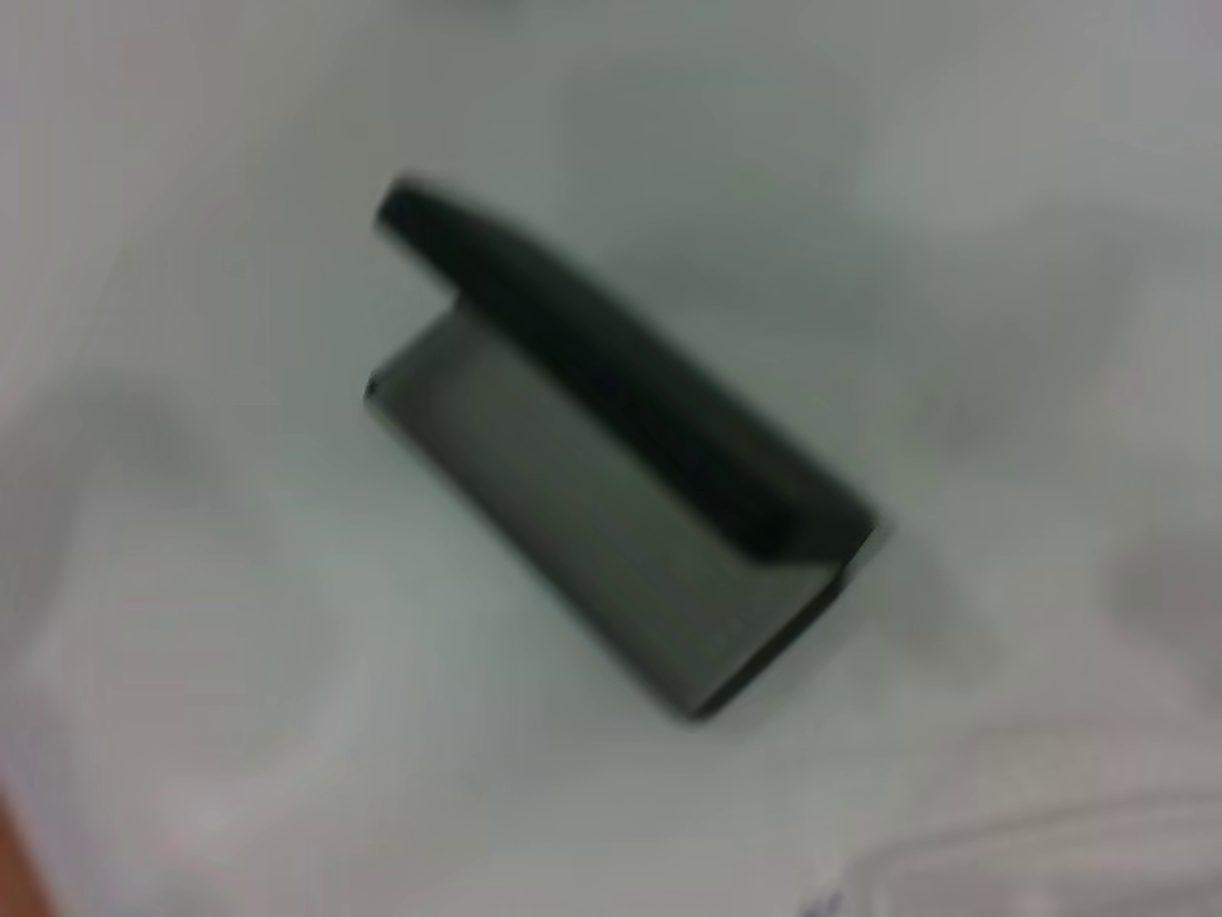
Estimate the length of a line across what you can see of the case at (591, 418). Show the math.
Real size ≈ 8.6 cm
Edges: (498, 531), (659, 337)
Size in pixels = √((659 - 498)² + (531 - 337)²) = 252 px
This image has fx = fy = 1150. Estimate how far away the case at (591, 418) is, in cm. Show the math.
Distance = focal length · real size / size in pixels = 1150 · 8.6 / 252 = 39.2 cm
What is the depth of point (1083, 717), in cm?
31.8
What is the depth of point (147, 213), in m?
0.470
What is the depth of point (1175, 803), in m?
0.305
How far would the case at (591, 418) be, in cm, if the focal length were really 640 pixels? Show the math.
Distance = focal length · real size / size in pixels = 640 · 8.6 / 252 = 21.8 cm
